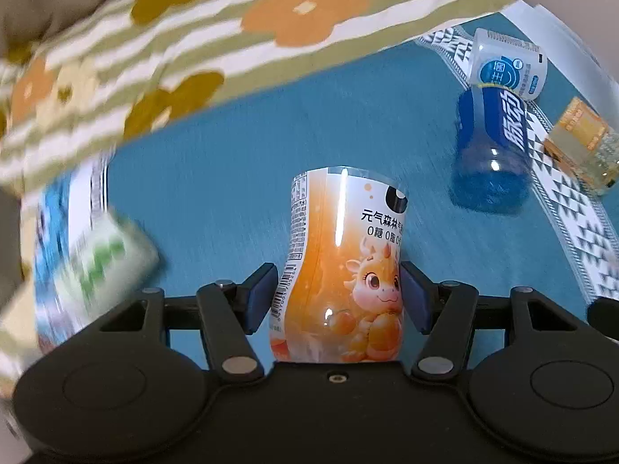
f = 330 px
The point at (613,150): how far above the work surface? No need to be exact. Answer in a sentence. Its height is 56 mm.
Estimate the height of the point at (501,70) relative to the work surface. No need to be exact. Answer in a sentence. It's 43 mm up.
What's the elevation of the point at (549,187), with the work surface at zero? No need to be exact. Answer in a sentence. Its height is 0 mm.
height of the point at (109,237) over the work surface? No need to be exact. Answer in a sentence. Its height is 59 mm.
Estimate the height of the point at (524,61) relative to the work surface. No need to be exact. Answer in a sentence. Its height is 55 mm.
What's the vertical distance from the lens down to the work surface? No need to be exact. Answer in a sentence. The camera is at 247 mm.
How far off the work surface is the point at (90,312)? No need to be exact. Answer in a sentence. Its height is 44 mm.
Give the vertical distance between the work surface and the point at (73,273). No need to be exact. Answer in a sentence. It's 61 mm up.
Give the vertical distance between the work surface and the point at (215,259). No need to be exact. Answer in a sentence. Its height is 0 mm.
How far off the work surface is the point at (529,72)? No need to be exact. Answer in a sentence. Its height is 49 mm.
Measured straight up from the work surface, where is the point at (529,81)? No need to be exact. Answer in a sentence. It's 42 mm up.
